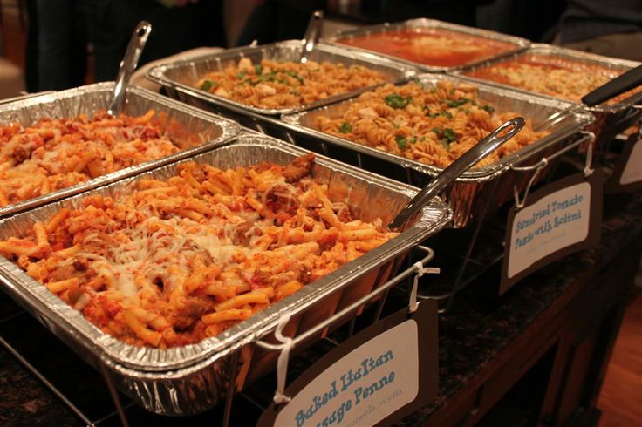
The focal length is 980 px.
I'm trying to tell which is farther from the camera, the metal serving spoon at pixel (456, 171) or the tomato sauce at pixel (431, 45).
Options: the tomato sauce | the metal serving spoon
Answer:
the tomato sauce
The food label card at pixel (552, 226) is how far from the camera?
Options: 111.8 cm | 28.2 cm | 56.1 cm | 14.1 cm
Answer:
111.8 cm
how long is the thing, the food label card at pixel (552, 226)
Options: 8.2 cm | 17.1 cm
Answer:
17.1 cm
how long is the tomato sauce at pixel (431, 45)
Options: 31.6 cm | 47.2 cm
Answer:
31.6 cm
